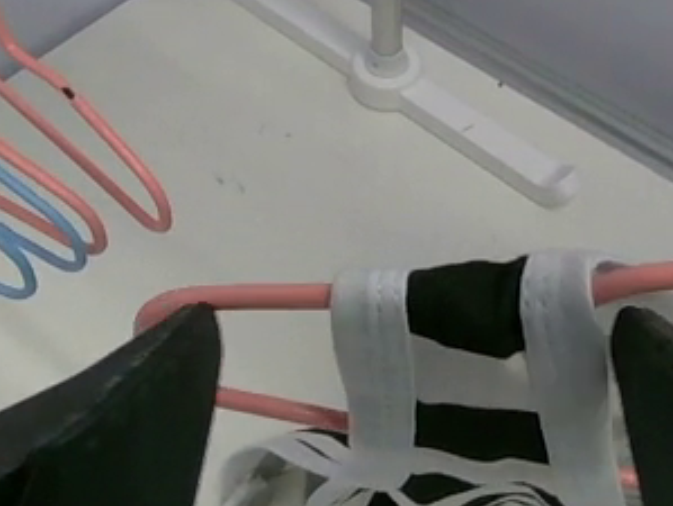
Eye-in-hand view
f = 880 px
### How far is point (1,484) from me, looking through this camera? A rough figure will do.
8 cm

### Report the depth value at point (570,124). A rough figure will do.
70 cm

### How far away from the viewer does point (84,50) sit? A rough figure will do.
75 cm

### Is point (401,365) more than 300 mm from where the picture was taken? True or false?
false

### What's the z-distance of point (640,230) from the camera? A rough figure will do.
64 cm

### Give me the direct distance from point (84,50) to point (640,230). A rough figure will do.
47 cm

